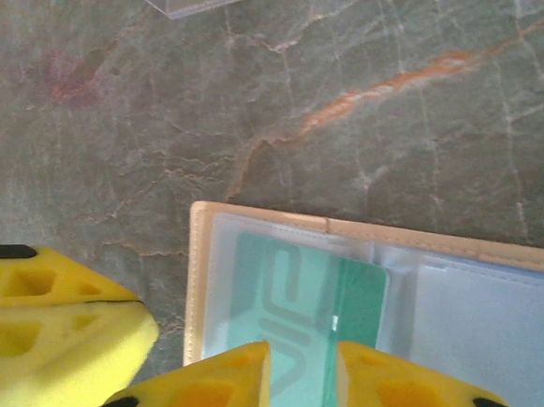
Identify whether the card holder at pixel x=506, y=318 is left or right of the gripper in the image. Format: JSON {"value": "right"}
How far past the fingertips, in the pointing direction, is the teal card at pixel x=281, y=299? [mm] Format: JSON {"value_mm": 33}
